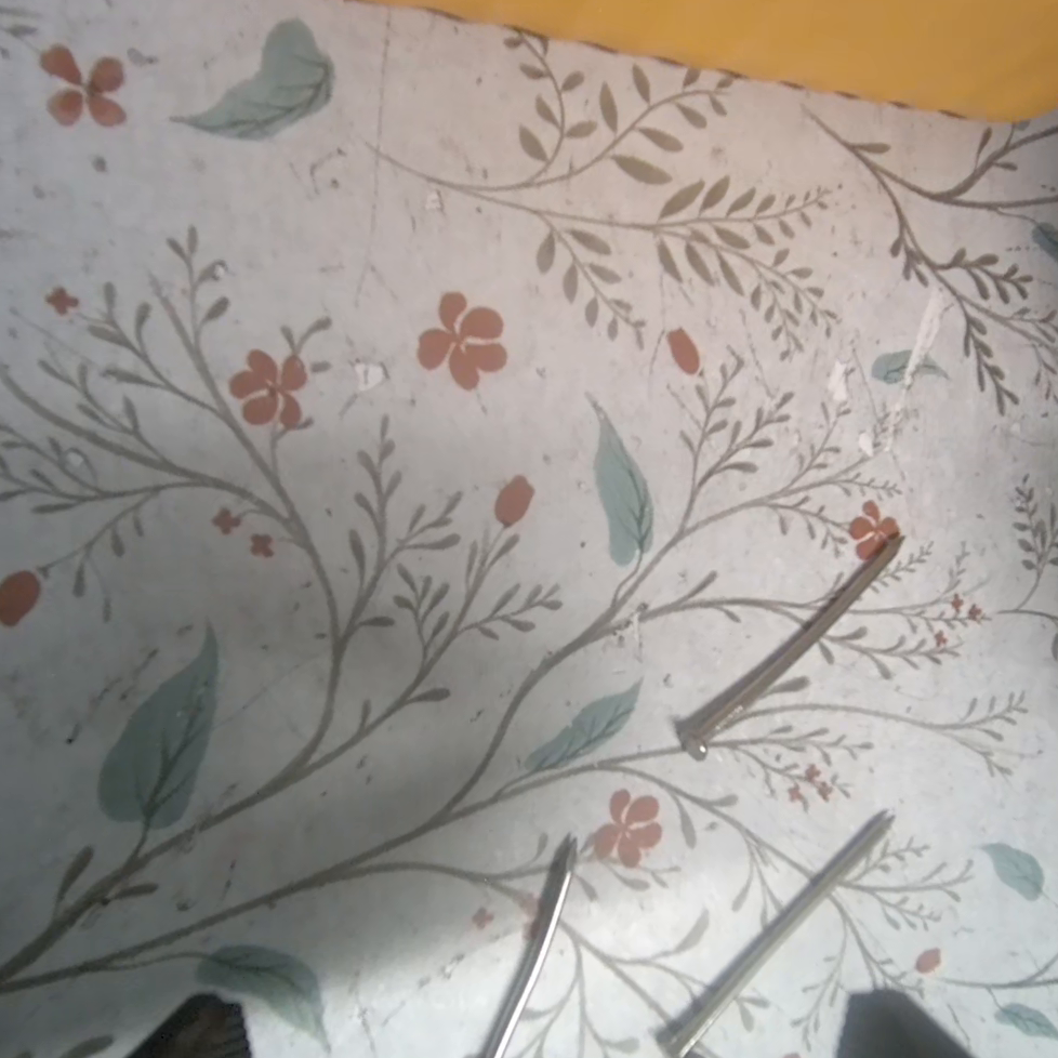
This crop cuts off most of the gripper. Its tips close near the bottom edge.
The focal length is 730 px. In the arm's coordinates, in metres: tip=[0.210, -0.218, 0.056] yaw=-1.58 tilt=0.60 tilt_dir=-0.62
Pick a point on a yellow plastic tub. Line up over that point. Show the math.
Yellow plastic tub: at (980, 42)
Spot straight below the gripper: (449, 911)
Offset right in the picture: about 0.099 m
Offset up in the picture: about 0.158 m
Picture right, in the arm's axes = (cos(yaw), sin(yaw)) = (cos(-1.58), sin(-1.58)) = (-0.009, -1.000)
Picture up, in the arm's axes = (-sin(yaw), cos(yaw)) = (1.000, -0.009)
Move = offset right * picture right + offset up * picture up = 0.099 * (-0.009, -1.000) + 0.158 * (1.000, -0.009) = (0.157, -0.100) m
New position = tip + move = (0.210, -0.218) + (0.157, -0.100) = (0.367, -0.318) m
Length of the move = sqrt(0.157^2 + (-0.100)^2) = 0.186 m
Already lined up (within 0.02 m)? 0.186 >= 0.02, so no
